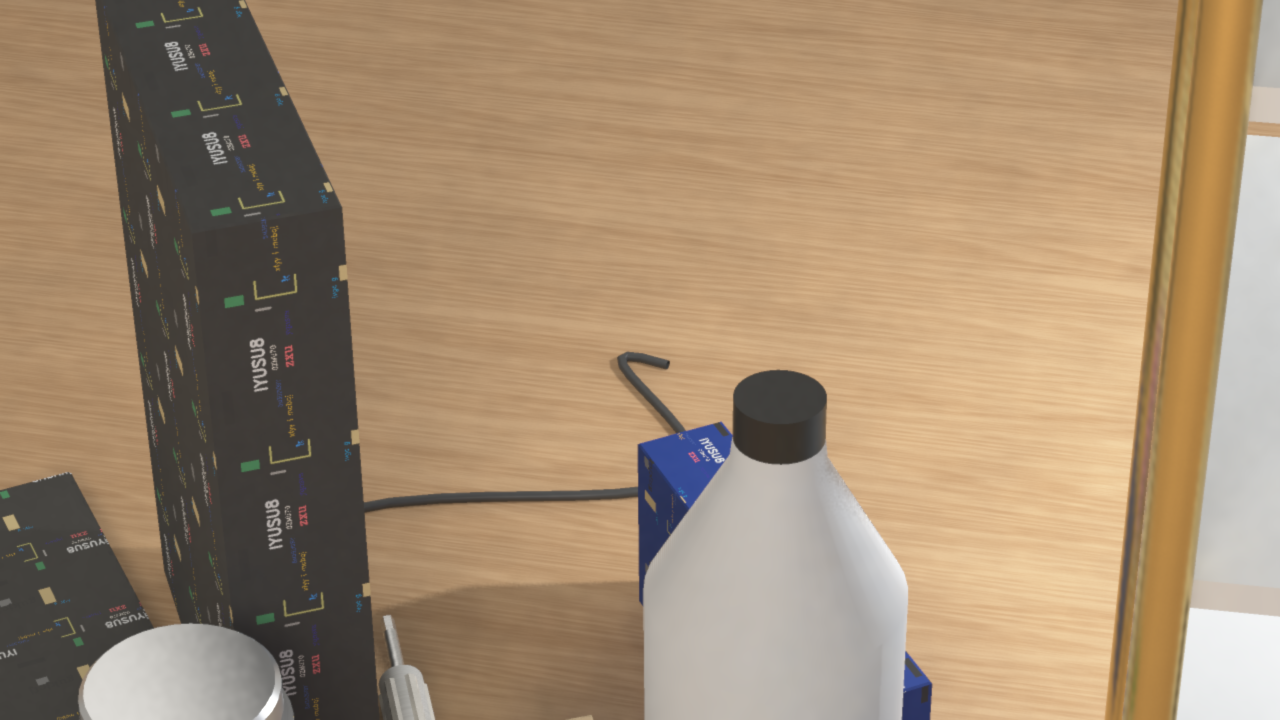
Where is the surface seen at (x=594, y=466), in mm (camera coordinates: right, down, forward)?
(-22, 51, 1476)

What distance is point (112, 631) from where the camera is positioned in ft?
4.467

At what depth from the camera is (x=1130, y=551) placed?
118.1cm

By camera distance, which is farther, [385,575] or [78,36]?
[78,36]

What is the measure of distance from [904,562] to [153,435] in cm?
34.5

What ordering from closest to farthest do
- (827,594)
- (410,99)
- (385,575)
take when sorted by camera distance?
(827,594) < (385,575) < (410,99)

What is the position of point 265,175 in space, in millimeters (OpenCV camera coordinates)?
(-134, -66, 1111)

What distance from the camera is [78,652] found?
1.350 meters

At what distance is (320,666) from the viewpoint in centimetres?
120.5

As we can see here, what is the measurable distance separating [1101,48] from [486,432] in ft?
1.680

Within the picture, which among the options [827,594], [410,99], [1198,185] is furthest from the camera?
[410,99]

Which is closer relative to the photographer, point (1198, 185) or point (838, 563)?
point (1198, 185)

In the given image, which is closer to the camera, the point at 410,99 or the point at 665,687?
the point at 665,687

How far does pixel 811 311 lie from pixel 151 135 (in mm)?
520

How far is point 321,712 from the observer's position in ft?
3.997

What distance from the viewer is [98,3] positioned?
1.235 meters

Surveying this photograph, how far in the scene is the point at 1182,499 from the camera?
0.851 metres

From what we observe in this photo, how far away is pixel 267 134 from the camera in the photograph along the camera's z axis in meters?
1.135

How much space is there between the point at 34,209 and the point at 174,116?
54.8 cm

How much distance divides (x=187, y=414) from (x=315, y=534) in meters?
0.075

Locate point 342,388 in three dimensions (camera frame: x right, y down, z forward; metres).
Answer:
(-0.109, 0.010, 1.137)

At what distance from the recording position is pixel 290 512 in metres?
1.160

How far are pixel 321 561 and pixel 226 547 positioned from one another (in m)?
0.039
